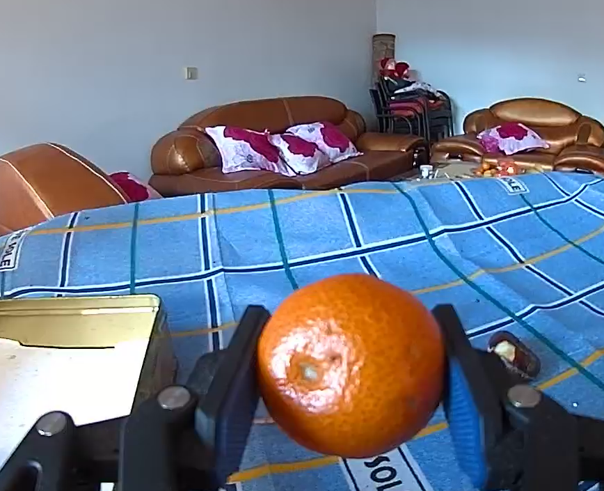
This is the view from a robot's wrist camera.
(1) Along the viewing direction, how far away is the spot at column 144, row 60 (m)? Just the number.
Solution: 2.46
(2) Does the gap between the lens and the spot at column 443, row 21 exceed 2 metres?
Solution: yes
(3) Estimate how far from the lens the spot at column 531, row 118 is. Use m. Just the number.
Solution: 3.26
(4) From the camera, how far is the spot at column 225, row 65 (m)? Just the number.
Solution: 2.96
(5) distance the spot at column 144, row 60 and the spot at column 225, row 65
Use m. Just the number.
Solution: 0.70
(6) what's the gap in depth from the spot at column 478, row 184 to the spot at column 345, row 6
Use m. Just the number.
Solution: 3.34
